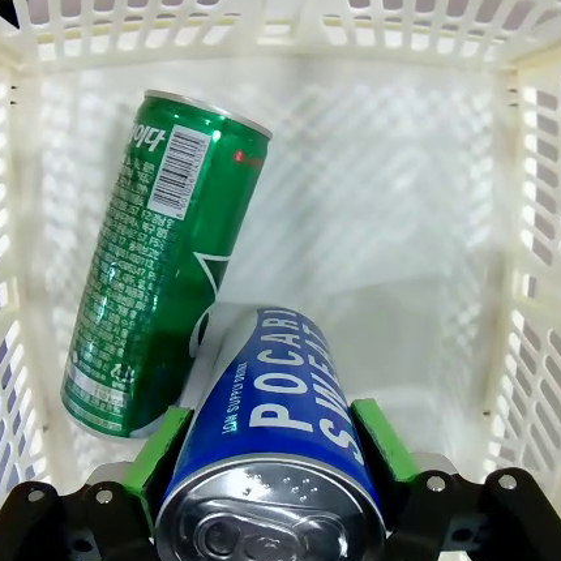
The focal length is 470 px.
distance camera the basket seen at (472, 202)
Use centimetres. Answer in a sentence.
Seen from the camera, the basket seen at (472, 202) lies at a depth of 21.0 cm.
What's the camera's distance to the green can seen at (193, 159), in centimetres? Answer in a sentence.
The estimated depth of the green can seen at (193, 159) from the camera is 15.0 cm.
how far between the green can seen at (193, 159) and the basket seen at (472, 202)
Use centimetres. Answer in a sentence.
The estimated distance from the basket seen at (472, 202) to the green can seen at (193, 159) is 13.6 cm.
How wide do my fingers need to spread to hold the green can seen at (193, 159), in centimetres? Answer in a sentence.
The real width of the green can seen at (193, 159) is roughly 4.7 cm.
